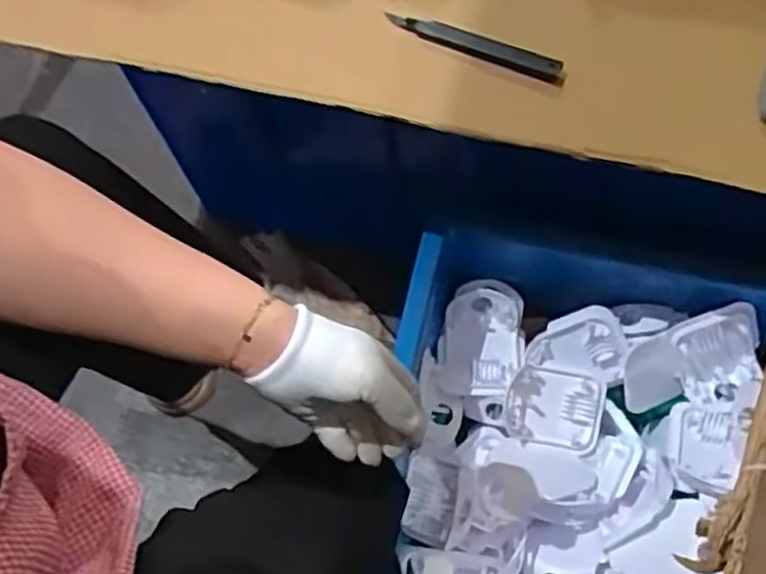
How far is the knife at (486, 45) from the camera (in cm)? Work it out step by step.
Edges: (386, 16), (565, 76)
Actual span across the view ~ 14.7 cm
Span in the image = sqrt((565 - 386)**2 + (76 - 16)**2) = 189 px
Focal length ~ 760 px
Depth = focal length * actual span / span in the image = 760 * 14.7 / 189 = 59.1 cm
